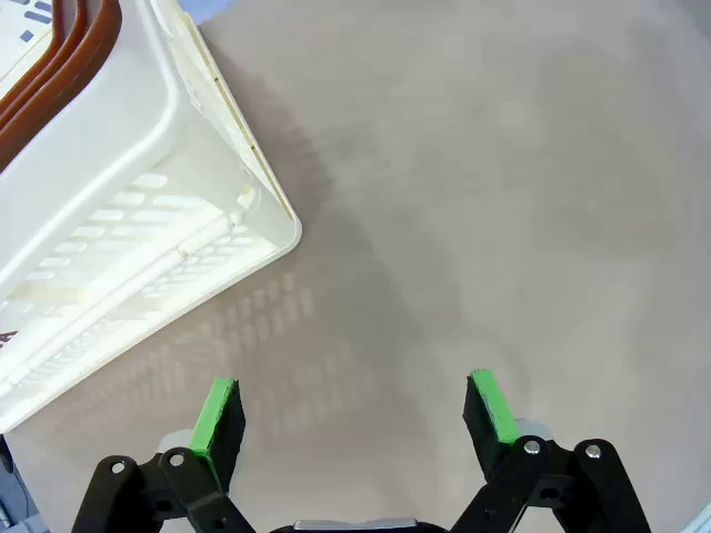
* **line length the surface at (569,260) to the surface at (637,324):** 7.1 cm.
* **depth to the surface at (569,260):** 24.3 cm.
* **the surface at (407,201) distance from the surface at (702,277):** 24.2 cm.
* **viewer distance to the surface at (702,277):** 22.7 cm.
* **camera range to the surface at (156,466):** 9.4 cm.
